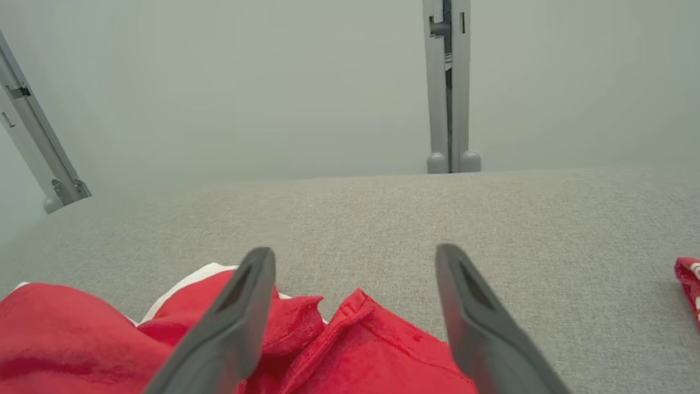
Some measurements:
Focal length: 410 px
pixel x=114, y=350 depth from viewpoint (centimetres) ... 23.4
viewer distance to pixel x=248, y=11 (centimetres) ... 82.3
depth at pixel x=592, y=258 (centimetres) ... 32.6
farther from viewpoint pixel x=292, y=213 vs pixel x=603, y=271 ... pixel x=292, y=213
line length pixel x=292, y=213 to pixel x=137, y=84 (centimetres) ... 70.9
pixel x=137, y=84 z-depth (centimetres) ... 95.2
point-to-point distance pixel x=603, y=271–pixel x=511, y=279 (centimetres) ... 7.0
